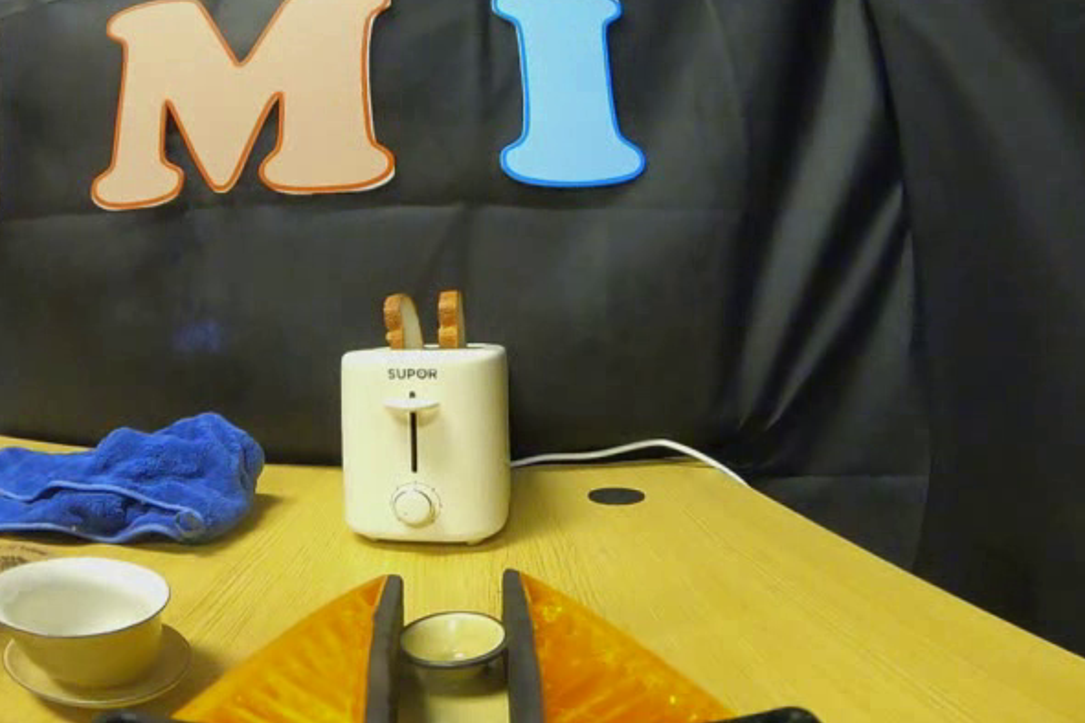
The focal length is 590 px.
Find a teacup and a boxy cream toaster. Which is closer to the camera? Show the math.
Teacup: at (79, 608), depth: about 20.3 cm
Boxy cream toaster: at (423, 428), depth: about 43.8 cm
Depths: 20.3 < 43.8
Closer: teacup
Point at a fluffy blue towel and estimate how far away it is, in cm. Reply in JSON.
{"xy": [160, 483], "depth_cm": 43.5}
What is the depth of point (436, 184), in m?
0.674
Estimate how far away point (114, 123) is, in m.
0.648
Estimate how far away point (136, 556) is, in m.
0.368
